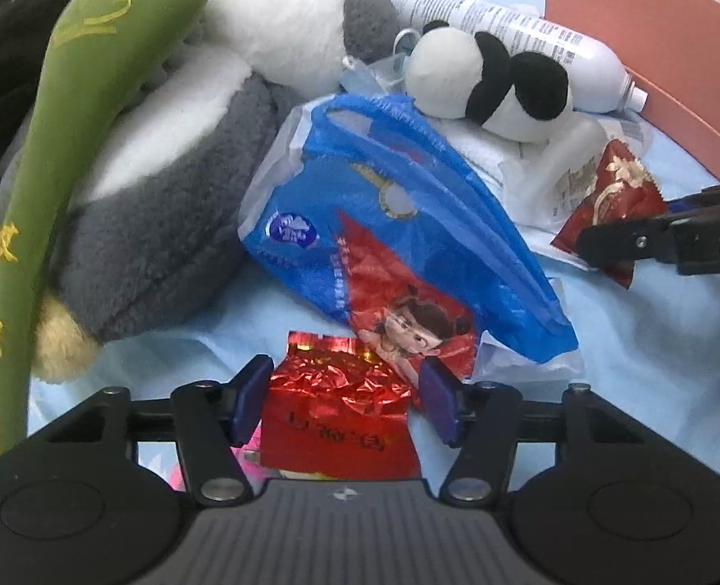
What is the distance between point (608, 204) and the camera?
0.179 metres

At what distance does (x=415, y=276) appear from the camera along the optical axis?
0.159 meters

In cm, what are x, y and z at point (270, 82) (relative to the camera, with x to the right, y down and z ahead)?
(-4.7, -11.2, 20.1)

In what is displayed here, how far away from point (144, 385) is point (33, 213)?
10.2 cm

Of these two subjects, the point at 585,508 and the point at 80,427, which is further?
the point at 80,427

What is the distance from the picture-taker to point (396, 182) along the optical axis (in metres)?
0.148

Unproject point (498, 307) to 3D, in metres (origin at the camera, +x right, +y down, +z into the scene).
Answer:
(0.052, 0.006, 0.151)

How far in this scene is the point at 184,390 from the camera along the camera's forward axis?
9.7cm

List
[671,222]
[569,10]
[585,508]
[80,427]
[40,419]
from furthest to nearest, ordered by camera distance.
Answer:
[569,10] → [40,419] → [671,222] → [80,427] → [585,508]

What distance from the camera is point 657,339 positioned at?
0.555 ft

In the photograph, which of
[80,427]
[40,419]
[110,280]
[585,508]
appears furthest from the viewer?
[40,419]

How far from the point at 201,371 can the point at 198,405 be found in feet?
0.355

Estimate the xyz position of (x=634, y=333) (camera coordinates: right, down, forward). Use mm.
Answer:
(135, 22, 174)

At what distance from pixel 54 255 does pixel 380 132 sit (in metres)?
0.143

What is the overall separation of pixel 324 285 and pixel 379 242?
0.103 feet

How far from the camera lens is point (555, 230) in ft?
0.688

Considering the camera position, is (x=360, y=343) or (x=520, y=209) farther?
(x=520, y=209)

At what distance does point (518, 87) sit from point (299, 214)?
137 mm

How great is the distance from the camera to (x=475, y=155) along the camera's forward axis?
234 millimetres

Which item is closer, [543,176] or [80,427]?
[80,427]

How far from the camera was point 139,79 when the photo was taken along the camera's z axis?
0.488 feet

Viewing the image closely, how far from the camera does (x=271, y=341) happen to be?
0.635ft

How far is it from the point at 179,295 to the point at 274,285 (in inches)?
2.14
